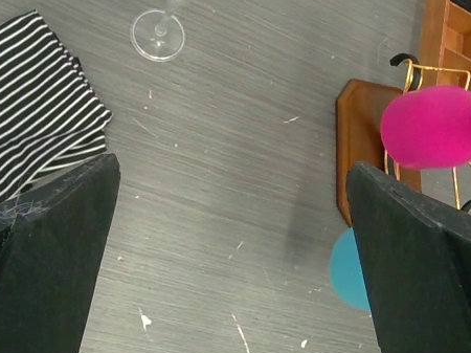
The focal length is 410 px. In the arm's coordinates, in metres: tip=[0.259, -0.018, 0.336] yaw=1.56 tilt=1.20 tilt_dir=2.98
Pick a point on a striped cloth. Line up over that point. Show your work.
Striped cloth: at (3, 110)
Where the gripper would land: (127, 215)
Gap right in the picture ≈ -0.131 m
Gap up in the picture ≈ 0.098 m
Picture right, in the arm's axes = (cos(yaw), sin(yaw)) = (cos(1.56), sin(1.56)) = (0.011, 1.000)
Picture up, in the arm's axes = (-sin(yaw), cos(yaw)) = (-1.000, 0.011)
Move = gap right × picture right + gap up × picture up = -0.131 × (0.011, 1.000) + 0.098 × (-1.000, 0.011) = (-0.099, -0.130) m
New position = tip + move = (0.259, -0.018) + (-0.099, -0.130) = (0.160, -0.148) m
Distance to move = √((-0.099)² + (-0.130)²) = 0.163 m
Lined up before the move (within 0.02 m)? 0.163 ≥ 0.02, so no
